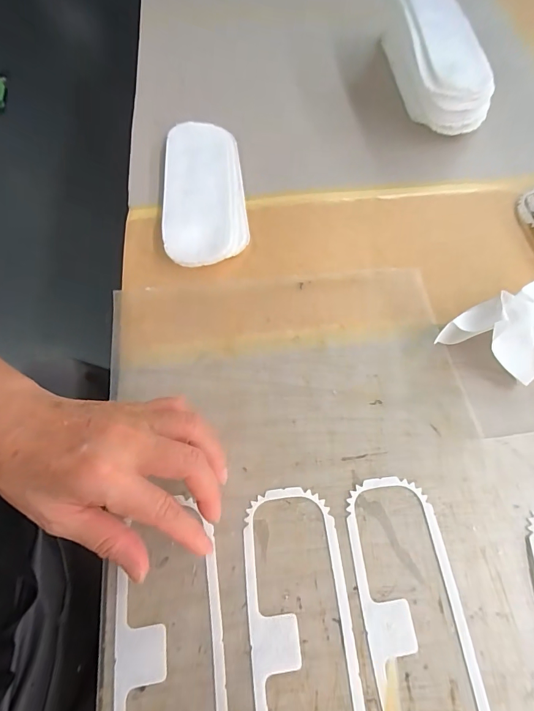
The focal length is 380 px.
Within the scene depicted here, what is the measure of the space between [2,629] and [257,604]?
0.175 metres

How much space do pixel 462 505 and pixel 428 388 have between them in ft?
0.319

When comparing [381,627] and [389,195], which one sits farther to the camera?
[389,195]

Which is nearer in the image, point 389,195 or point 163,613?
point 163,613

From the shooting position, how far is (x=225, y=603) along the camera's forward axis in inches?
10.13

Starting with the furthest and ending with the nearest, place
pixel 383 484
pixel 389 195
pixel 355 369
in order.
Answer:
pixel 389 195, pixel 355 369, pixel 383 484

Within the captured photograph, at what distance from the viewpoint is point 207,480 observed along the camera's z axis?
236 millimetres

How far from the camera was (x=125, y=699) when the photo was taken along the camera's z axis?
234mm

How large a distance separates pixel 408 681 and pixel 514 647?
0.250 feet

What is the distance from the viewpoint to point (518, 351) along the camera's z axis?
300mm

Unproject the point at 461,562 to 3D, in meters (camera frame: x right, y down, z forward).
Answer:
(0.142, 0.151, 0.262)

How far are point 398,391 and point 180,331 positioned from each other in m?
0.200

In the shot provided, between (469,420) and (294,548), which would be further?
(469,420)

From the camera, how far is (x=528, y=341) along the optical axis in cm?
30.0

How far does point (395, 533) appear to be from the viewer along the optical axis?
27.2 cm

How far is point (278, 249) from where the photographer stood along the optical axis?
39.0 centimetres

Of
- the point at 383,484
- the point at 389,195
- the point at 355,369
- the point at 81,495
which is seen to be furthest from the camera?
the point at 389,195

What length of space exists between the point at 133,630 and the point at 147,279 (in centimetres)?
28.3

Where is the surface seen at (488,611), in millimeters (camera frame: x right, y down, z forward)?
(155, 178, 247)

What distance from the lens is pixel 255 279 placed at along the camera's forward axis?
0.370 m

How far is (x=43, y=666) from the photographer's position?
0.943ft

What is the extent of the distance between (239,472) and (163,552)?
0.253ft

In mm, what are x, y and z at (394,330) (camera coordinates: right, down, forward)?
(118, -22, 344)
